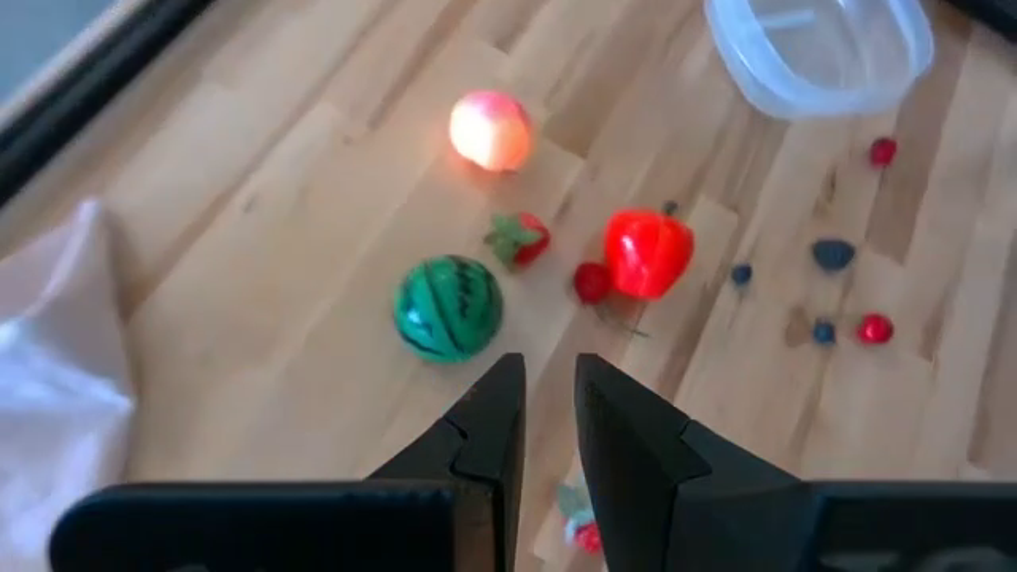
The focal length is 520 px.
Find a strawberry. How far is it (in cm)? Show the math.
Location: (517, 239)
Opposite edges: (495, 216), (536, 256)
Apparent size = √((536 − 495)² + (256 − 216)²) = 57 px
Actual size ≈ 3.6 cm
Depth = focal length × actual size ÷ apparent size = 520 × 3.6 ÷ 57 = 32.8 cm
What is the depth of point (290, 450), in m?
0.289
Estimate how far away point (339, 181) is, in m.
0.333
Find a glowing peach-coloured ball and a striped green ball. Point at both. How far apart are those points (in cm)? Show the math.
Glowing peach-coloured ball: at (488, 126), depth ≈ 31.9 cm
Striped green ball: at (447, 315), depth ≈ 26.8 cm
Offset in the image plane ≈ 11.6 cm
Depth offset = 31.9 − 26.8 = 5.1 cm
Distance = √(offset in the image plane² + depth offset²) = √(11.6² + 5.1²) = 12.7 cm
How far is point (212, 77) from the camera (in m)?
0.334
